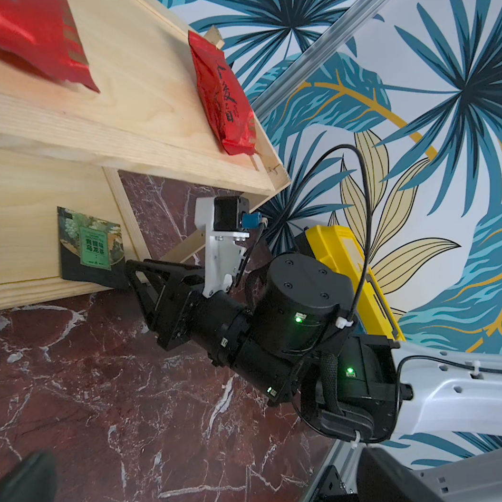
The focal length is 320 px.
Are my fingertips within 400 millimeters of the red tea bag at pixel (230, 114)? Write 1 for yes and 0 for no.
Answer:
1
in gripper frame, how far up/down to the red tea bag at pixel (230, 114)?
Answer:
up by 84 millimeters
